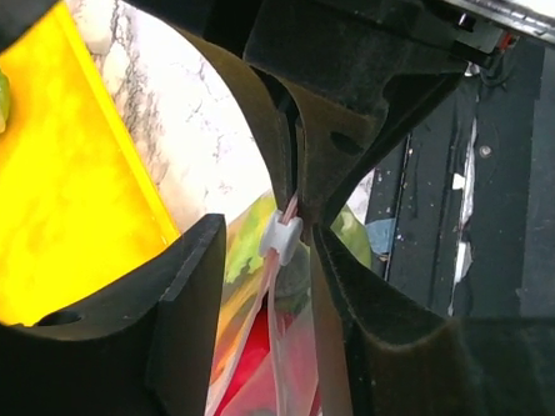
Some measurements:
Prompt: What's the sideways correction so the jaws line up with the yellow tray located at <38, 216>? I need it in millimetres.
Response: 234 mm left

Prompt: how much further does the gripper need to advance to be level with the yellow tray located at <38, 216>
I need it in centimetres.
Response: approximately 19.1 cm

